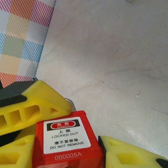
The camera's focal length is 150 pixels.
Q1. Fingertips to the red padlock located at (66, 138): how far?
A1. Measured at the fingertips, my distance to the red padlock located at (66, 138) is 10 millimetres.

